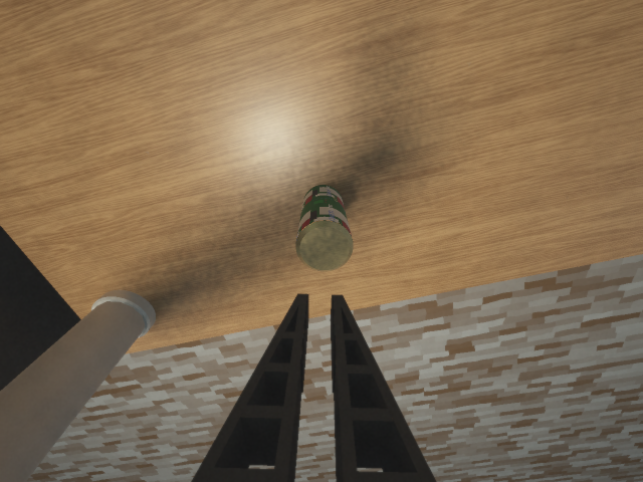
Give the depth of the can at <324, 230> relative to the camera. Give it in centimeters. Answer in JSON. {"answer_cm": 22.8}
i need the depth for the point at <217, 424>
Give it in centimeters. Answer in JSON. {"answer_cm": 178.1}
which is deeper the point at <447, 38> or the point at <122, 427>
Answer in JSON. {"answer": "point at <122, 427>"}
